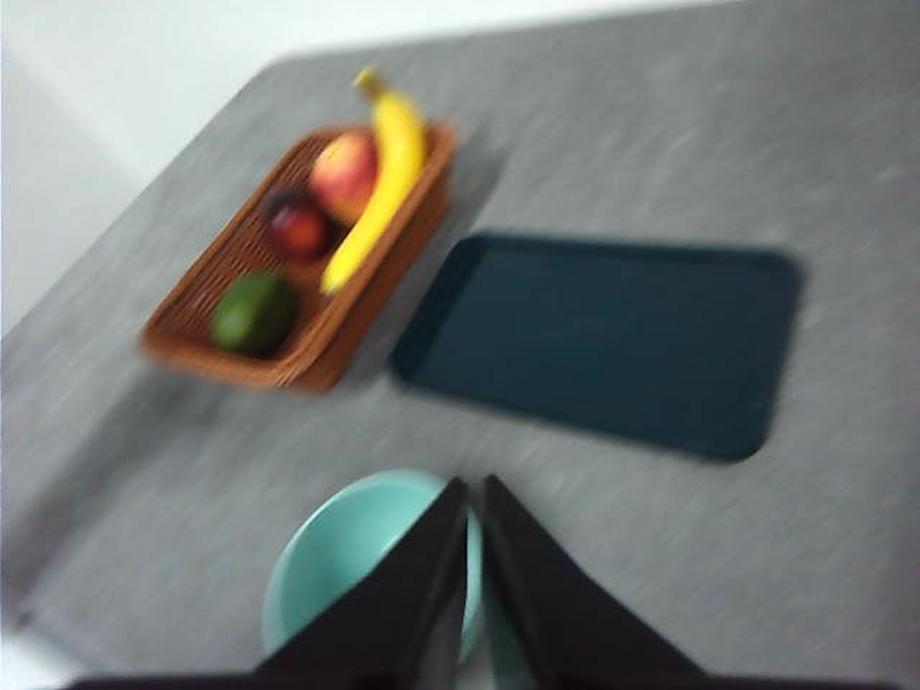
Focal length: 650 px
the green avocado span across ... 6.0 cm
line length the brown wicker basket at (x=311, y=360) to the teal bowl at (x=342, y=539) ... 13.1 cm
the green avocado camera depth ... 51.9 cm
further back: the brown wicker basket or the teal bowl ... The brown wicker basket
